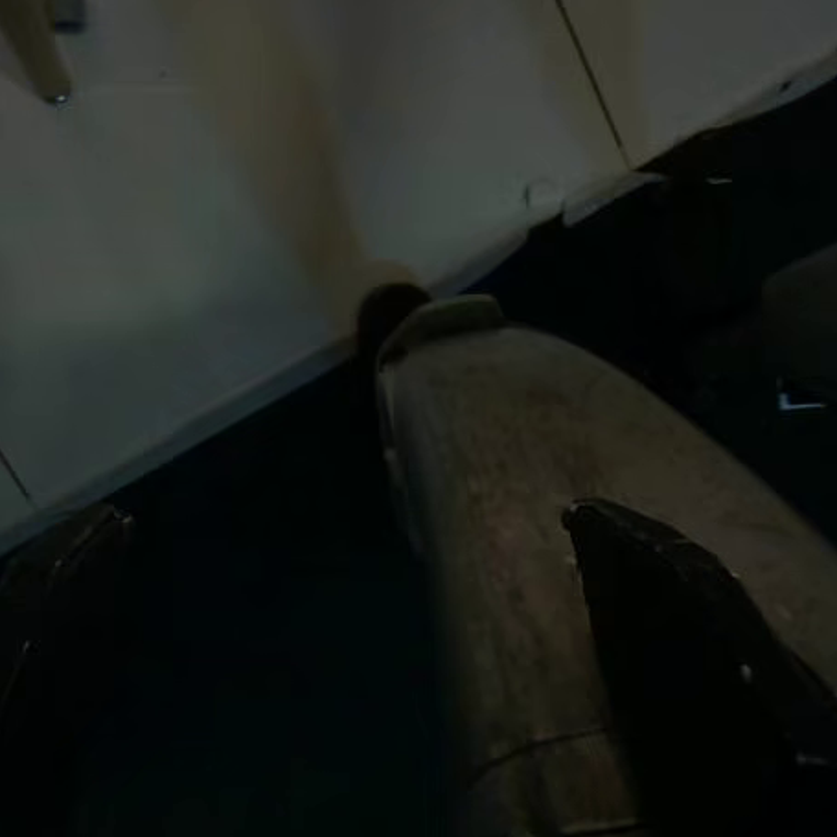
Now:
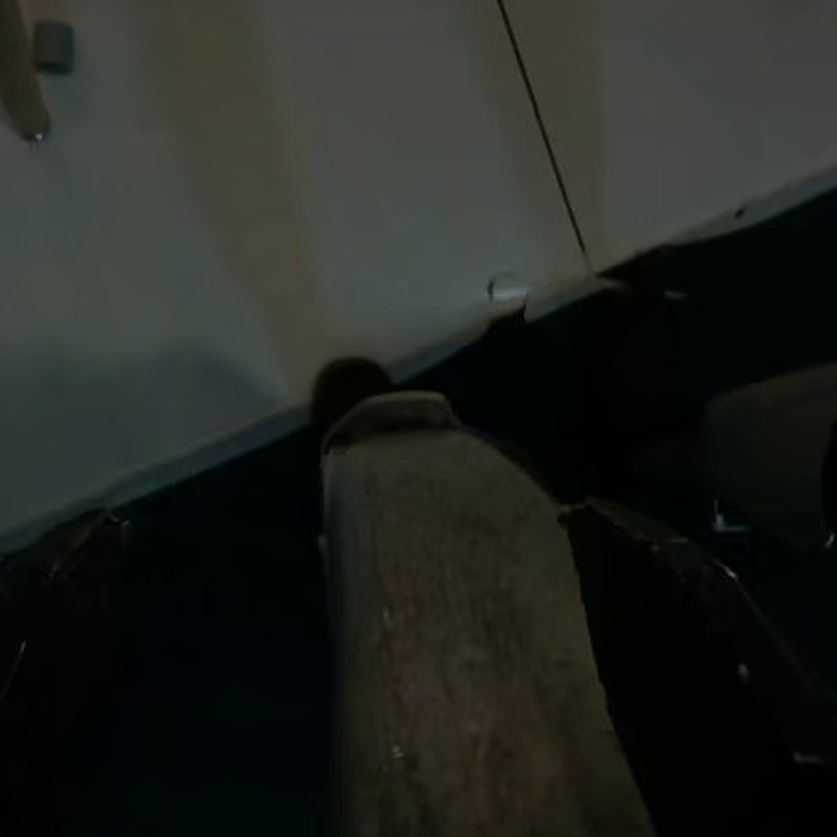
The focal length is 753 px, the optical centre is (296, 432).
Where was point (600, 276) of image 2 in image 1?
[640, 171]
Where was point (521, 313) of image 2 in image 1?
[560, 218]
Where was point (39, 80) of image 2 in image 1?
[56, 41]
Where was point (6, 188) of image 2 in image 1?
[35, 154]
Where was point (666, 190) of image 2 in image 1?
[702, 71]
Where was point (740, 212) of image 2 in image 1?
[784, 84]
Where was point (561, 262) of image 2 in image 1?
[598, 161]
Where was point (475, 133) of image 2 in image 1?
[496, 38]
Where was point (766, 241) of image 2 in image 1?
[814, 112]
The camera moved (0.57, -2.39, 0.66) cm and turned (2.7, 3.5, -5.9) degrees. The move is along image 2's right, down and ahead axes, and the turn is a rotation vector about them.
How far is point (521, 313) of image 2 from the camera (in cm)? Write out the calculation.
In image 1: (560, 218)
Lens distortion: small
With the camera's turn undone = (560, 218) rotated by (-2.7, -3.5, 5.9) degrees = (525, 285)
Shift in y = 285 - 313 = -28 px
Pixels from centre = 285 - 432 = -147 px
Depth = (focal length * move down - pixels from centre * move ahead) / shift = (753 * (-2.39) - (-147) * 0.66) / (-28) = (-1799.67 - (-97.02)) / (-28) = -1702.65 / (-28) = 60.8 cm
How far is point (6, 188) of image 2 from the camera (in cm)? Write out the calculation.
In image 1: (35, 154)
Lens distortion: small
With the camera's turn undone = (35, 154) rotated by (-2.7, -3.5, 5.9) degrees = (16, 160)
Shift in y = 160 - 188 = -28 px
Pixels from centre = 160 - 432 = -272 px
Depth = (focal length * move down - pixels from centre * move ahead) / shift = (753 * (-2.39) - (-272) * 0.66) / (-28) = (-1799.67 - (-179.52)) / (-28) = -1620.15 / (-28) = 57.9 cm
